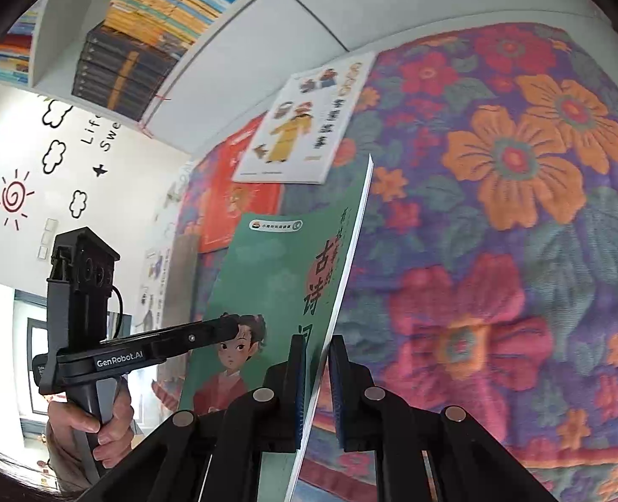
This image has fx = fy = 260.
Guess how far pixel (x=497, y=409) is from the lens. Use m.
0.107 meters.
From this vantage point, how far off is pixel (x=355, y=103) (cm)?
26.9 centimeters.
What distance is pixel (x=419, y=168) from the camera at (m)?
0.197 meters.
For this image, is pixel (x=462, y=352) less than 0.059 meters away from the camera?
No.
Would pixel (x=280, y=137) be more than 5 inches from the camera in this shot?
Yes.
